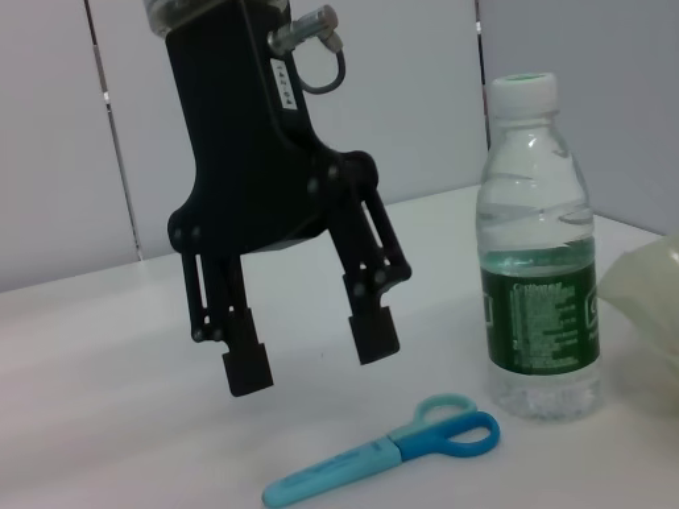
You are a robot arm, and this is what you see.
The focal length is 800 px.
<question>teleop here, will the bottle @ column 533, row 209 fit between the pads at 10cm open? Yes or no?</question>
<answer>Yes.</answer>
